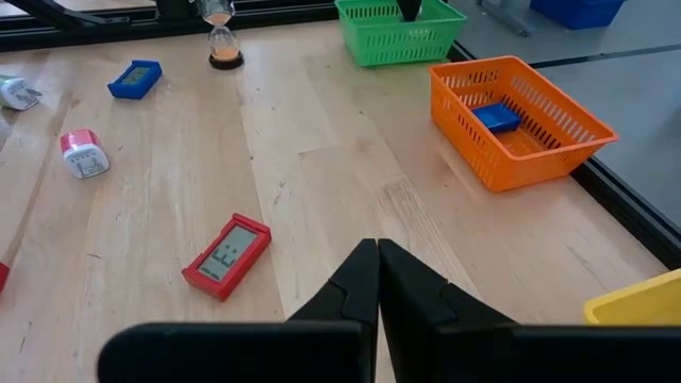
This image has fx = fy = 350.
Can you tell whether the orange tray is broader than 0.1 m? (yes/no) Yes
Distance from camera: which is greater, the hourglass or the red timer? The hourglass
